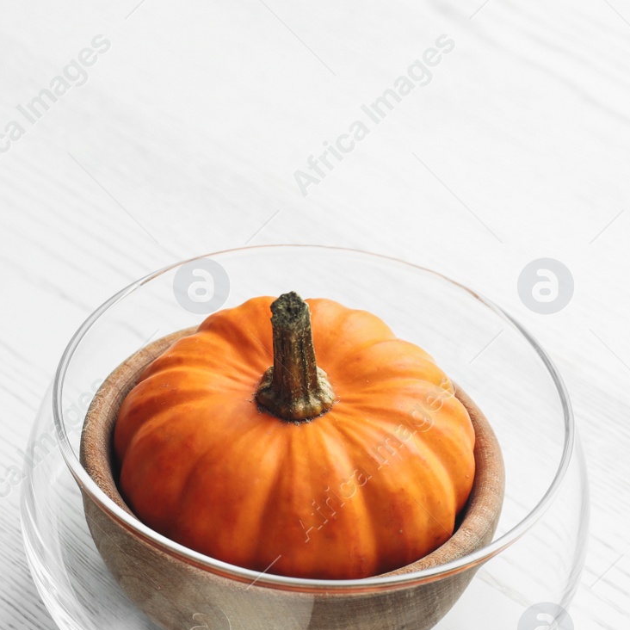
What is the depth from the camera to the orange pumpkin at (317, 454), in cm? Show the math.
Edge pixels: (114, 436), (474, 436)
Real span parallel to the image plane ≈ 8.3 cm
Span in pixels = 474 − 114 = 360 px
Focal length ≈ 2890 px
Depth = focal length × real span ÷ span in pixels = 2890 × 8.3 ÷ 360 = 66.6 cm
